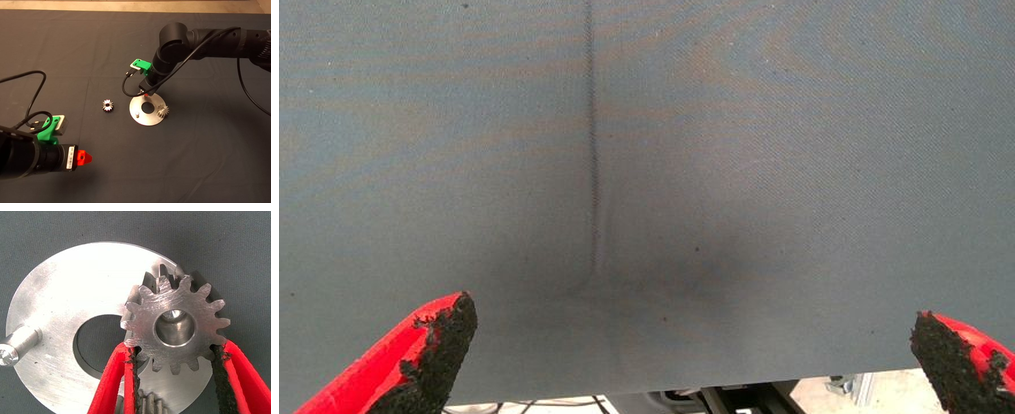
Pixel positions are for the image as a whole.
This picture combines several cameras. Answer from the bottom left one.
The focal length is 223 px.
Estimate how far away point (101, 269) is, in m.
0.128
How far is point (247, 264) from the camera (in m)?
0.135
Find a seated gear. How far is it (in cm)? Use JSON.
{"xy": [150, 412], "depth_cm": 13.8}
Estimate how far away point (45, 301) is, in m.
0.133
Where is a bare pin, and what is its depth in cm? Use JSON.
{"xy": [15, 344], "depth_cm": 11.9}
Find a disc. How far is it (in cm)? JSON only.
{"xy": [55, 299], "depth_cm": 13.3}
